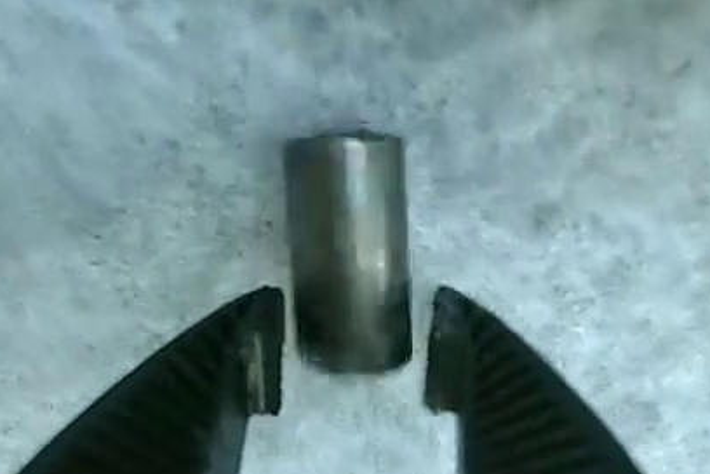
The actual length of the short dark metal sleeve is close to 3.7 cm.
From the image, the width of the short dark metal sleeve is estimated at 1.8 cm.
